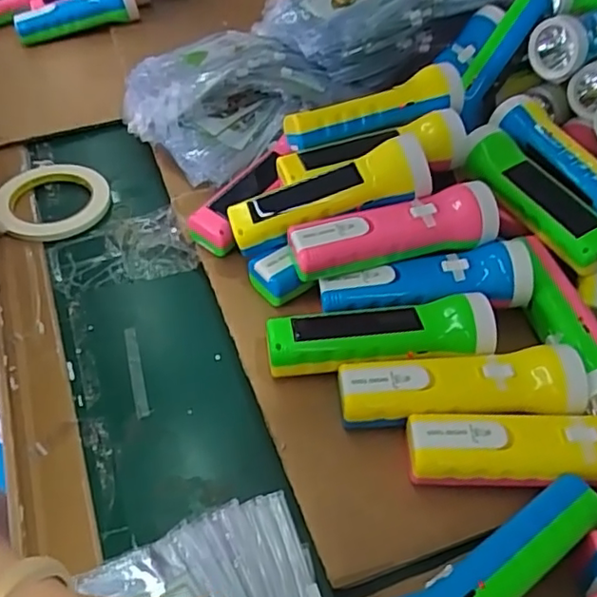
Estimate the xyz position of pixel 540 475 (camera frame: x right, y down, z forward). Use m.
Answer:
(0.148, 0.109, 0.371)

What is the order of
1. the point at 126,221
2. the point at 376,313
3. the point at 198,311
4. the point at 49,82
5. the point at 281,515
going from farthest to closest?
1. the point at 49,82
2. the point at 126,221
3. the point at 198,311
4. the point at 376,313
5. the point at 281,515

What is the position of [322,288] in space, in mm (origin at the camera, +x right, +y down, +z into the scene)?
(19, -8, 470)

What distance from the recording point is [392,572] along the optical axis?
35.8 cm

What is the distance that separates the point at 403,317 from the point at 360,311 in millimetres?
32

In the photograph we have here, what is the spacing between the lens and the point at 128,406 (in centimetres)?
45.7

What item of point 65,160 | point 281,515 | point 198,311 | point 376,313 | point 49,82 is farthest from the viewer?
point 49,82

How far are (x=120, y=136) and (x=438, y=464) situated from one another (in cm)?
47.6

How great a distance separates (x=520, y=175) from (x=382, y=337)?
205 mm

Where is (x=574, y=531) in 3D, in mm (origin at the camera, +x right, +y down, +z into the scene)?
(155, 131, 339)

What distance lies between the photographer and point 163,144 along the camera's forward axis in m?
0.590

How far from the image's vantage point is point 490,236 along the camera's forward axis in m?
0.473

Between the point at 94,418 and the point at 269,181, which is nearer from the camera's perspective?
the point at 94,418

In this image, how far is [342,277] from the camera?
470 mm

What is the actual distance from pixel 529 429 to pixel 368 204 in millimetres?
203

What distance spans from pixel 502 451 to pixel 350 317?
0.455 ft

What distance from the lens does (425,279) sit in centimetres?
46.4

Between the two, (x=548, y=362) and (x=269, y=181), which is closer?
(x=548, y=362)

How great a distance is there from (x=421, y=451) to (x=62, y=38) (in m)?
0.775

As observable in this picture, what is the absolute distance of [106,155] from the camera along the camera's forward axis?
0.648m

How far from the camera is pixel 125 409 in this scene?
457 millimetres

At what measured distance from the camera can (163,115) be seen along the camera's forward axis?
23.49 inches

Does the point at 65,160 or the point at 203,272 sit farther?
the point at 65,160
